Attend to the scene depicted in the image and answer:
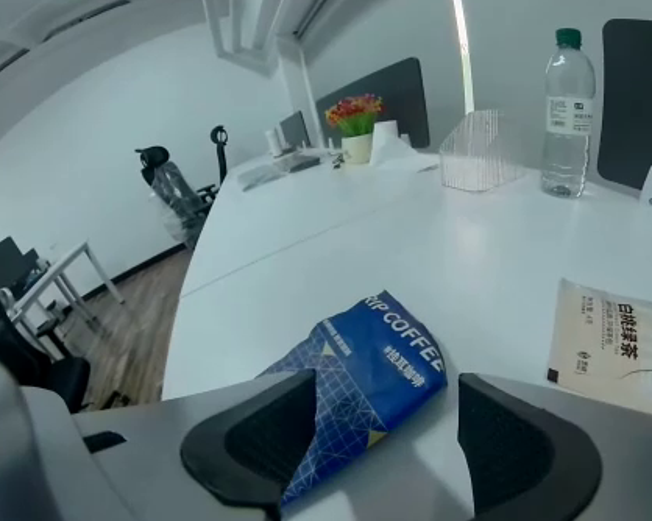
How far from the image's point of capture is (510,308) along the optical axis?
12.5 centimetres

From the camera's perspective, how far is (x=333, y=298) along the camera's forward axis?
196 millimetres

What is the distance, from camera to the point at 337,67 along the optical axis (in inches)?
52.84

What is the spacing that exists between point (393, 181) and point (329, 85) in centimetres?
163.3

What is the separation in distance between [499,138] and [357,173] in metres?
0.330

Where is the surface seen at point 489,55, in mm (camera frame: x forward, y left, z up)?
(468, -452, 636)

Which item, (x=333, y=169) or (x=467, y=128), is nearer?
(x=467, y=128)

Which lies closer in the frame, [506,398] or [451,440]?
[506,398]

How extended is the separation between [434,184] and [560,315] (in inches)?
11.90

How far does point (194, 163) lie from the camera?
2.558 metres

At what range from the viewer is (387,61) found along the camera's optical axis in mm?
897

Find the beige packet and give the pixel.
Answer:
[623,342]

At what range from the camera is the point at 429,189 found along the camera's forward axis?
0.338m

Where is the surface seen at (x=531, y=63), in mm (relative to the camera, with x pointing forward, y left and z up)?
(365, -508, 543)

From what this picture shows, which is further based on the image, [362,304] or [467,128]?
[467,128]

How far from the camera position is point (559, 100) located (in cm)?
16.0

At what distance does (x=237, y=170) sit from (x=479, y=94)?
1.527 m

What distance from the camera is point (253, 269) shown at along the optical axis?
0.283 metres
